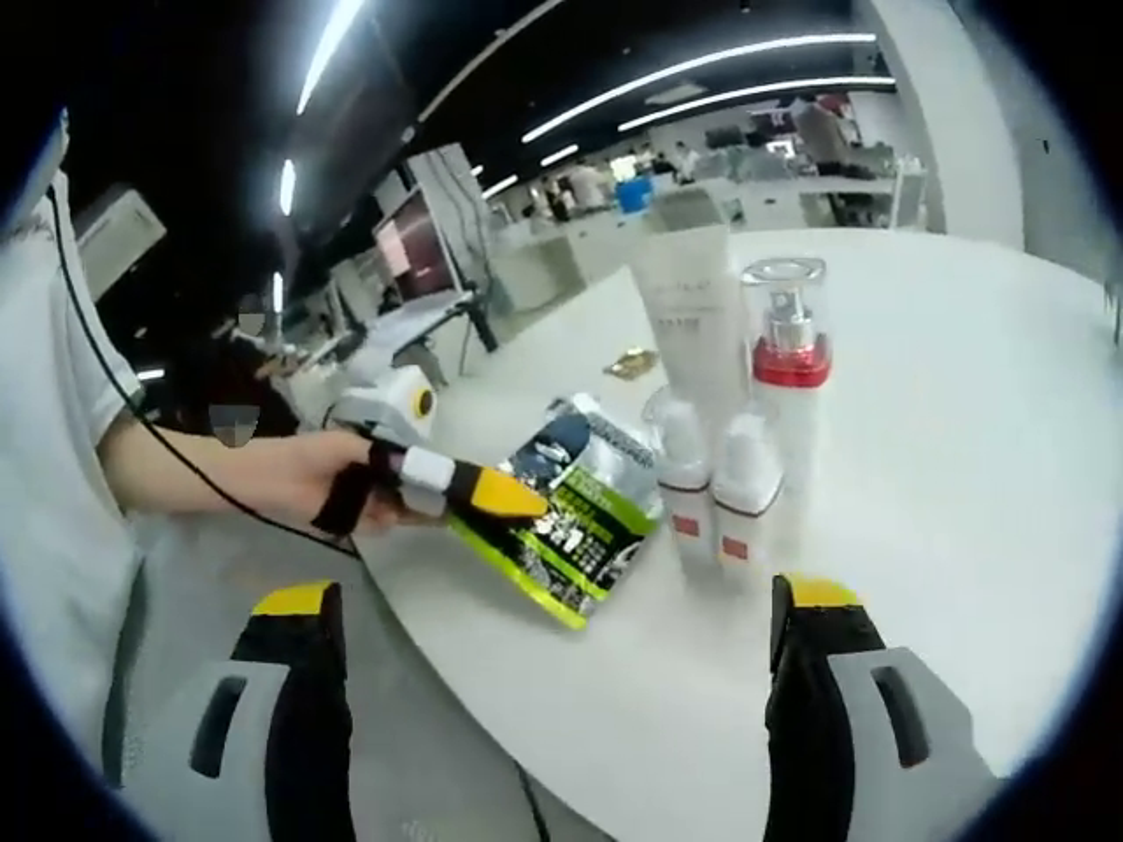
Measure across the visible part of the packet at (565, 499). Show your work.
Actual span ≈ 11.1 cm
Edge pixels: (512, 455), (632, 555)
Apparent span = sqrt((632 - 512)^2 + (555 - 455)^2) = 156 px
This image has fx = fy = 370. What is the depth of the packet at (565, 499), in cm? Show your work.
Depth = focal length * actual span / apparent span = 370 * 11.1 / 156 = 26.3 cm
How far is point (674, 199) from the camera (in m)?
1.701
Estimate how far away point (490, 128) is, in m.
3.766
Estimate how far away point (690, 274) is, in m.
0.156
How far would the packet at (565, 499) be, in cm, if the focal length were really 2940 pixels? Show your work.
Depth = focal length * actual span / apparent span = 2940 * 11.1 / 156 = 209.2 cm
